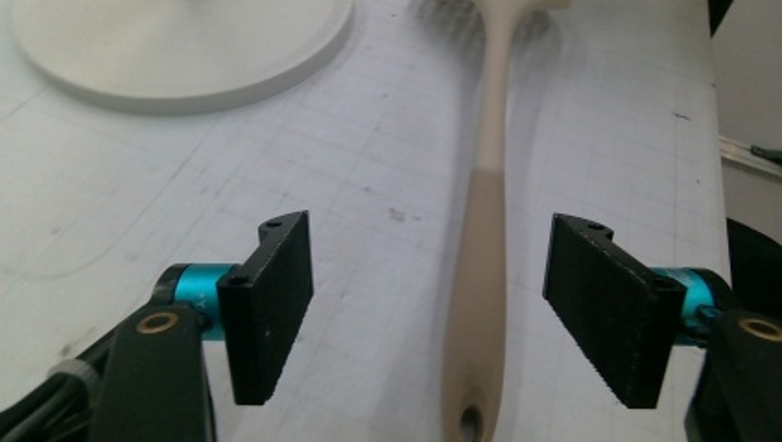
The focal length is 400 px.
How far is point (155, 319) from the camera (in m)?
0.067
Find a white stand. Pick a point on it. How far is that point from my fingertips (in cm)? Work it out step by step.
Where the fingertips would meet: at (425, 247), depth ≈ 11.4 cm
White stand: at (148, 56), depth ≈ 22.7 cm
Forward = object depth - fingertip depth = 22.7 - 11.4 = 11.3 cm
Right of the fingertips ≈ -14.9 cm
Down from the fingertips ≈ -10.2 cm
Straight-line distance = √(forward² + right² + down²) = √(11.3² + (-14.9)² + (-10.2)²) = 21.3 cm
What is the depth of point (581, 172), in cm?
22.3
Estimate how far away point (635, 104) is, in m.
0.256
